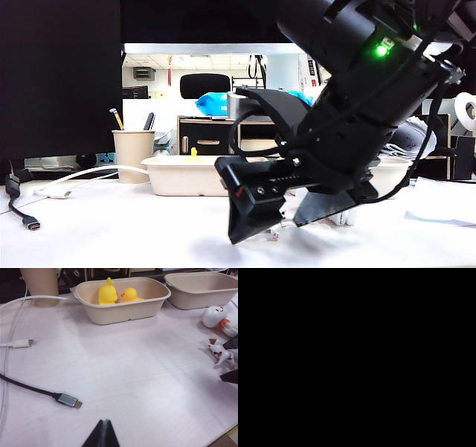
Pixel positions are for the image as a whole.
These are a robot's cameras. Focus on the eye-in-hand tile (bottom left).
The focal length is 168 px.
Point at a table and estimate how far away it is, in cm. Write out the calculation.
Pixel: (122, 376)
Edge pixels: (8, 375), (218, 375)
Size in pixels = 218 - 8 = 210 px
Real size ≈ 29.6 cm
Depth = focal length · real size / size in pixels = 168 · 29.6 / 210 = 23.7 cm
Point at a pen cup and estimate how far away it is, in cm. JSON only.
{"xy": [40, 285], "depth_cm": 32.6}
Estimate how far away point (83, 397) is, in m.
0.212
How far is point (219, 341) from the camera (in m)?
0.302
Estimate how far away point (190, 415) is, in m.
0.203
